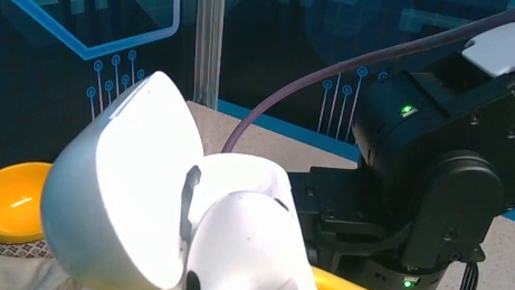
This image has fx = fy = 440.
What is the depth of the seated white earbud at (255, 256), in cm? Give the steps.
True size: about 1.6 cm
Opposite edges: (189, 254), (306, 258)
Size in the image = sqrt((306 - 189)^2 + (258 - 254)^2) = 117 px
Distance = focal length * true size / size in the image = 440 * 1.6 / 117 = 6.0 cm
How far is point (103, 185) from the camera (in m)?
0.046
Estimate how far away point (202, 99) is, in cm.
91.3
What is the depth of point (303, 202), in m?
0.222
